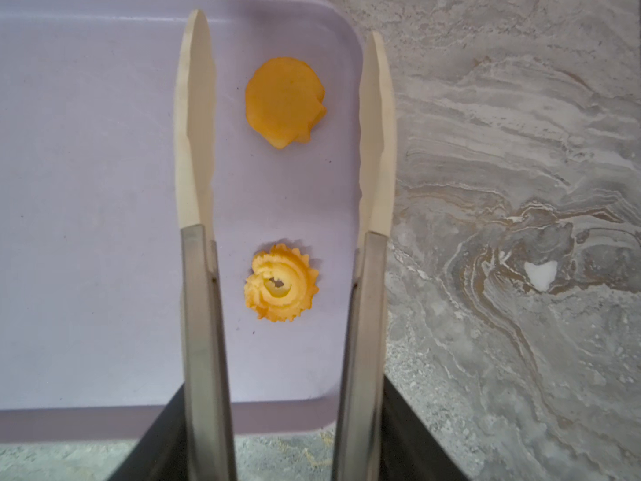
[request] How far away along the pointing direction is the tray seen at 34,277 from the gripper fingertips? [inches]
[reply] 2.8
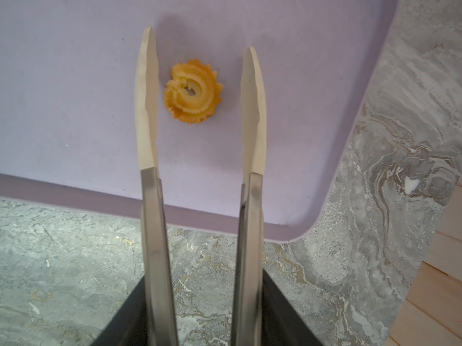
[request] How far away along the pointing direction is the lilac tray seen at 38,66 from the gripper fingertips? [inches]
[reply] 2.9
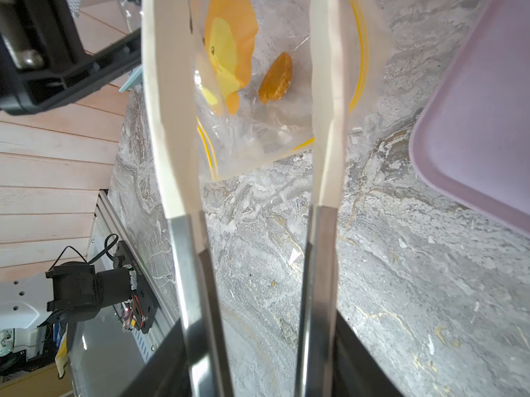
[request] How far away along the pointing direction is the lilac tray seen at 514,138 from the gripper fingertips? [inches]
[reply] 3.4
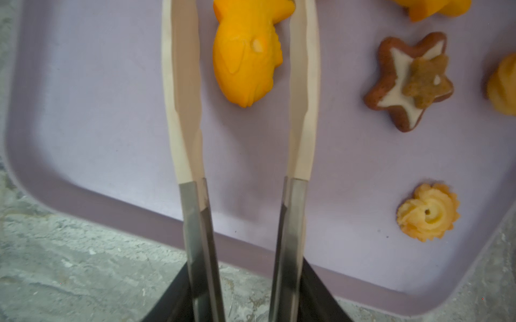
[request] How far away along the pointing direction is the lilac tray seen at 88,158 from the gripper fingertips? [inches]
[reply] 1.3
